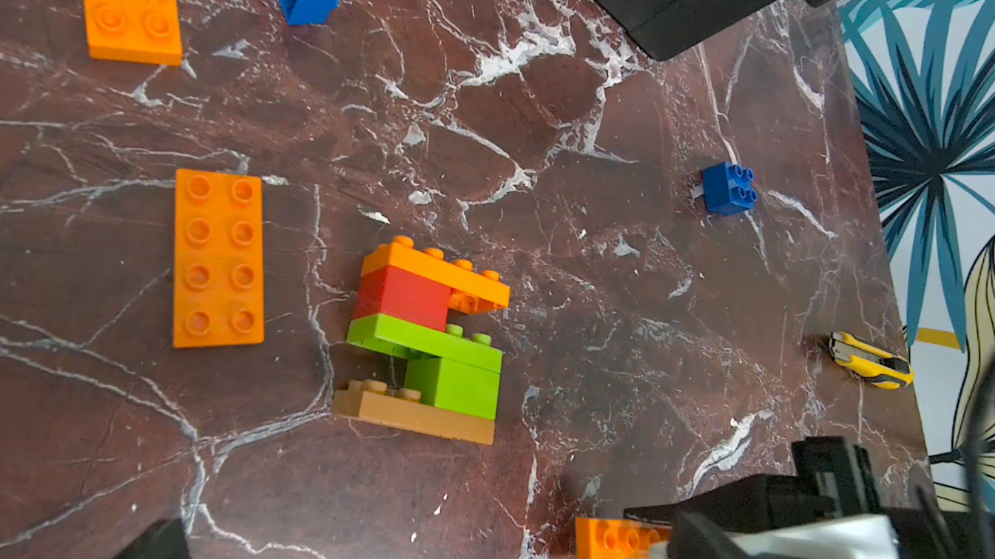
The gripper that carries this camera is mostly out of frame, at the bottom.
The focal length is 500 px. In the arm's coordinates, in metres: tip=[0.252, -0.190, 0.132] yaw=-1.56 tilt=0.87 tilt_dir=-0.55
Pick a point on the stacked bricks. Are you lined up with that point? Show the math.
Stacked bricks: pixel (425, 338)
Going straight down, the gripper lands at: (259, 460)
Offset right in the picture ≈ 0.055 m
Offset up in the picture ≈ 0.044 m
Picture right, in the arm's axes = (cos(yaw), sin(yaw)) = (cos(-1.56), sin(-1.56)) = (0.011, -1.000)
Picture up, in the arm's axes = (-sin(yaw), cos(yaw)) = (1.000, 0.011)
Move = offset right * picture right + offset up * picture up = 0.055 * (0.011, -1.000) + 0.044 * (1.000, 0.011) = (0.045, -0.055) m
Target = tip + move = (0.252, -0.190) + (0.045, -0.055) = (0.297, -0.245) m
Distance to move = sqrt(0.045^2 + (-0.055)^2) = 0.071 m
Lined up (within 0.02 m)? 0.071 >= 0.02, so no
